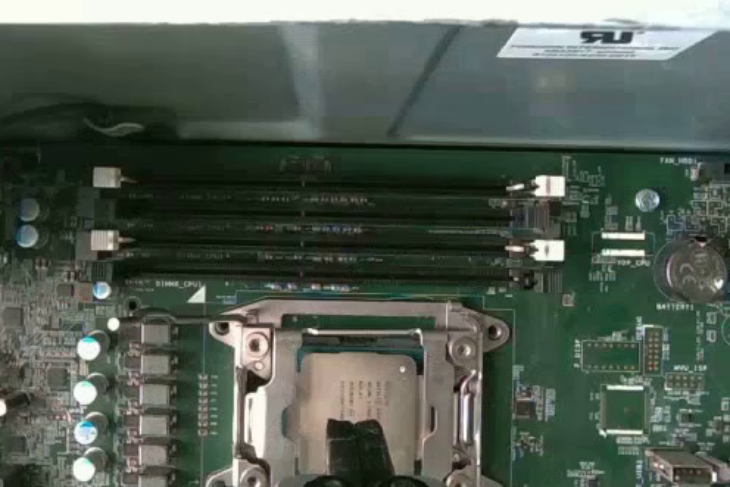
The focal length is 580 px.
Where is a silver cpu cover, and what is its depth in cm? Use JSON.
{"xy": [411, 378], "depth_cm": 19.3}
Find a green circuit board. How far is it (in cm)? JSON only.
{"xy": [614, 368], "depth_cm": 19.9}
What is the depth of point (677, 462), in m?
0.193
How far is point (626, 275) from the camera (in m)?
0.200
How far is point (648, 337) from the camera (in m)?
0.199
